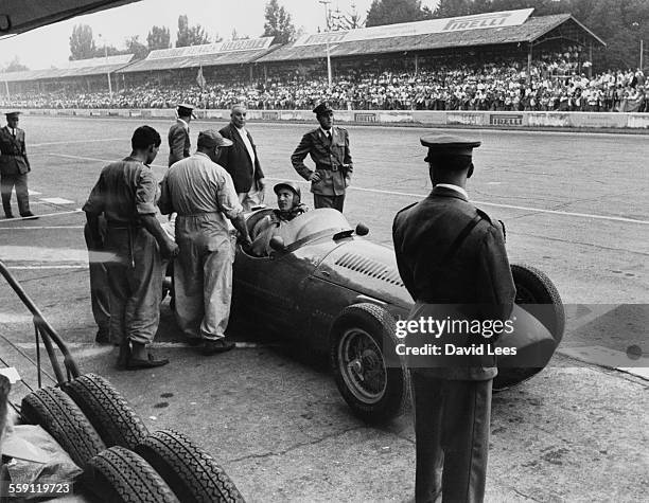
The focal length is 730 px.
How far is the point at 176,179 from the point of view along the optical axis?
6062 mm

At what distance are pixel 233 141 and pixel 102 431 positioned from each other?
591 cm

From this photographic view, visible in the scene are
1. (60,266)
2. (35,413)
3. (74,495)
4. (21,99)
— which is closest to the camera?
(74,495)

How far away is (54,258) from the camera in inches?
397

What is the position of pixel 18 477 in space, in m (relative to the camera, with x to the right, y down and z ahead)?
(-1.02, 0.75, 2.42)

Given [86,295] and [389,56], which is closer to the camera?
[86,295]

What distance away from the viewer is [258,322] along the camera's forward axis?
609 centimetres

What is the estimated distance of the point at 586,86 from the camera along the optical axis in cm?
2964

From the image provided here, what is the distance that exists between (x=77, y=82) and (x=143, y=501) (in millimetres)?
43828

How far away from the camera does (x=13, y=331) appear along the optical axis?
6.91m

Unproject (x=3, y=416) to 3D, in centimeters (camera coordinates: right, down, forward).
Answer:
(-91, 47, 207)

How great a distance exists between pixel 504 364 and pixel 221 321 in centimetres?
250

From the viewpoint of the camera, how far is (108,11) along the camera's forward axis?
698 centimetres

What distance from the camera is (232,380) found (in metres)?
5.50

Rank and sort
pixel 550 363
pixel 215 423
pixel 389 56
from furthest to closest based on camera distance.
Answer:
pixel 389 56 > pixel 550 363 > pixel 215 423

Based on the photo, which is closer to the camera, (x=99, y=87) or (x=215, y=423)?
(x=215, y=423)

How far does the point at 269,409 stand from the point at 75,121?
4306 centimetres

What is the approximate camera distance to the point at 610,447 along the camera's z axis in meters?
4.23

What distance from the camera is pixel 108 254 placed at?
19.6 feet

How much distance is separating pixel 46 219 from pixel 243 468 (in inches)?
414

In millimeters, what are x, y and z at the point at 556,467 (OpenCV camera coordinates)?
(1274, 1190, 4012)

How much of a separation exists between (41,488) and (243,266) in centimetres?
391

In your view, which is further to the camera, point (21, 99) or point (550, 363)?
point (21, 99)
